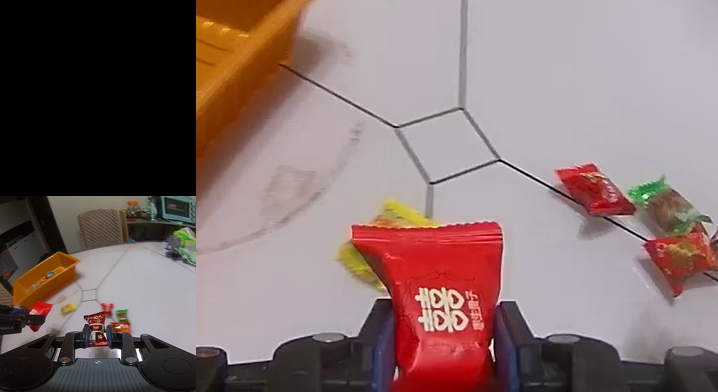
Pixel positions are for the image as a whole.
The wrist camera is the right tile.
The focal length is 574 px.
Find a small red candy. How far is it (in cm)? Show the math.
Location: (593, 191)
Edge pixels: (568, 167), (617, 216)
Size in pixels = √((617 - 568)² + (216 - 167)²) = 69 px
Actual size ≈ 3.9 cm
Depth = focal length · actual size / size in pixels = 574 · 3.9 / 69 = 32.4 cm
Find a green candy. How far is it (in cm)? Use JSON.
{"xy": [666, 210], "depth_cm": 30.0}
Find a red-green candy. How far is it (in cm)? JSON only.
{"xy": [681, 260], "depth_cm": 27.9}
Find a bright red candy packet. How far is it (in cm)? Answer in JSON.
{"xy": [435, 302], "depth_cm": 15.0}
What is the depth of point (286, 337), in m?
0.25
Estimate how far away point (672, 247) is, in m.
0.28
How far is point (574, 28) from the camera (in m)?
0.42
